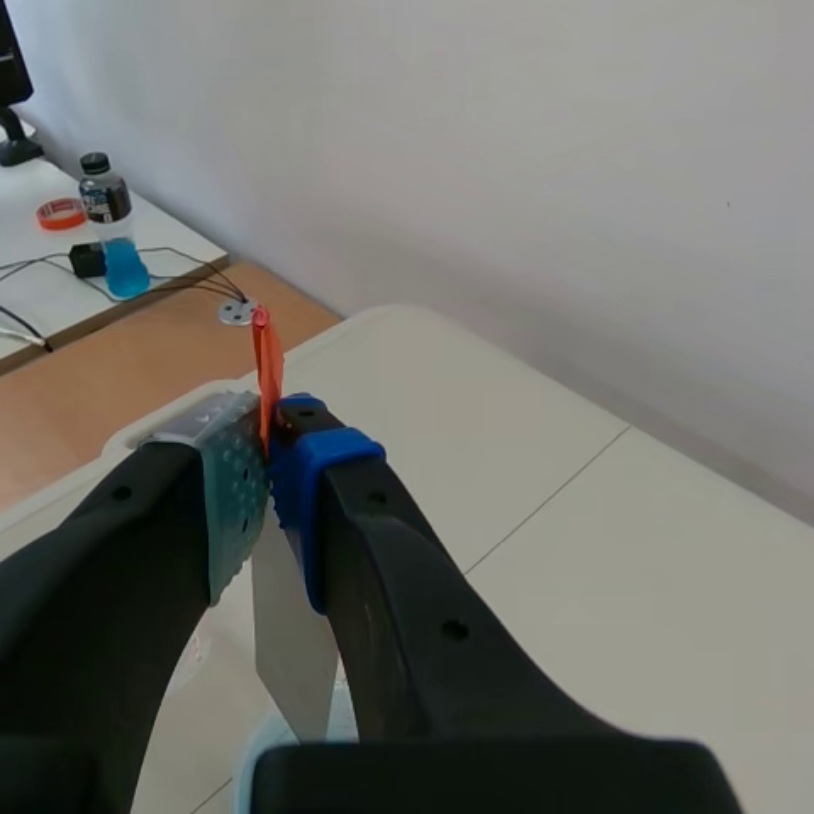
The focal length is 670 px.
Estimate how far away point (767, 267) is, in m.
0.537
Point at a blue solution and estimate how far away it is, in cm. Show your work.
Pixel: (126, 272)
Opposite edges: (110, 242), (135, 293)
Span in the image = √((135 − 110)² + (293 − 242)²) = 57 px
Actual span ≈ 8.9 cm
Distance = focal length × actual span / span in the image = 670 × 8.9 / 57 = 104.6 cm
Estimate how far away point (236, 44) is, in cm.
90.2
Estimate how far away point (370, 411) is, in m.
0.577
